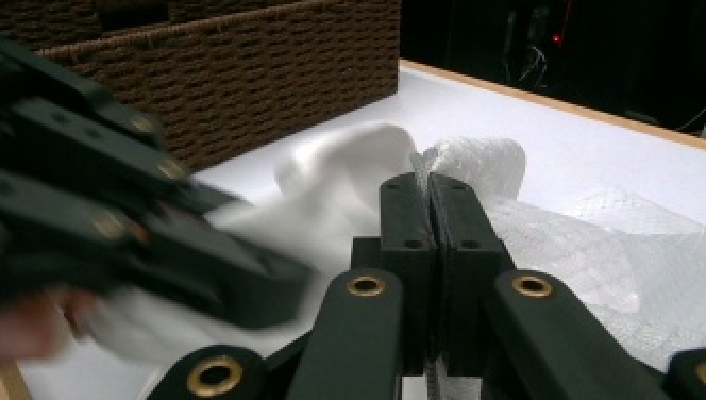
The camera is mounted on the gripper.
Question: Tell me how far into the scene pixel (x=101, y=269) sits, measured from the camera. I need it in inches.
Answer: About 4.6 inches from the camera.

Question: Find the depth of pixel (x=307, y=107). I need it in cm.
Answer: Estimated at 45.9 centimeters.

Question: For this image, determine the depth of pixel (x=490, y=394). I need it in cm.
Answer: Close to 7.2 centimeters.

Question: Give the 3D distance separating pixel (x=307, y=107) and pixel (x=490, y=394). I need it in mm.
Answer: roughly 411 millimeters

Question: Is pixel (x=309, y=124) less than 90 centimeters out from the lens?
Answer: yes

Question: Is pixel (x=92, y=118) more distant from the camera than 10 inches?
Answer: no

